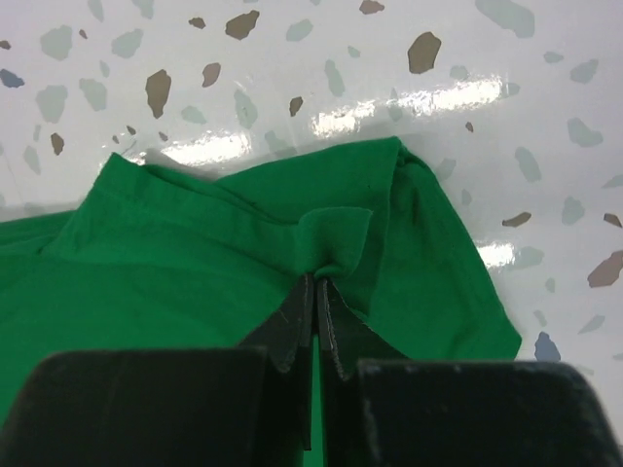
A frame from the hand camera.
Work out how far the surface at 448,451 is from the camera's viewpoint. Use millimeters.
29 mm, roughly.
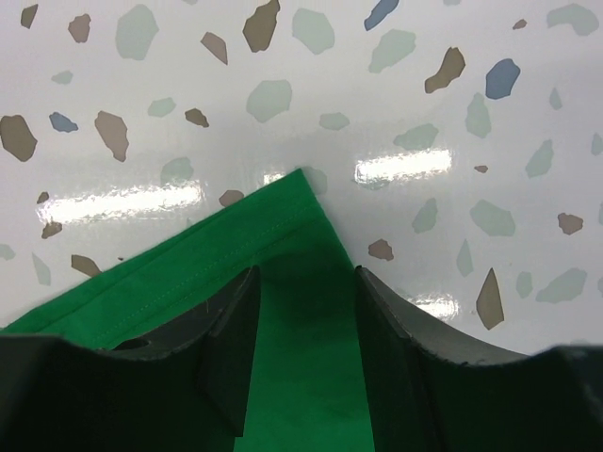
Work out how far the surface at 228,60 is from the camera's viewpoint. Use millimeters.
144 mm, roughly.
